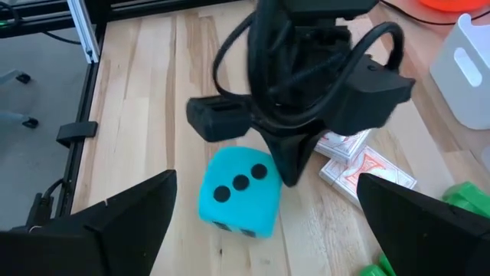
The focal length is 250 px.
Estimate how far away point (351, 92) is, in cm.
14.6
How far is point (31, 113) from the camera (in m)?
1.433
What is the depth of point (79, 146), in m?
0.374
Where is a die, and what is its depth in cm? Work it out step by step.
Pixel: (242, 182)
Opposite edges: (203, 180), (279, 199)
Apparent span = √((279 - 203)² + (199 - 180)²) = 78 px
Actual span ≈ 7.7 cm
Depth = focal length × actual span / apparent span = 250 × 7.7 / 78 = 24.7 cm
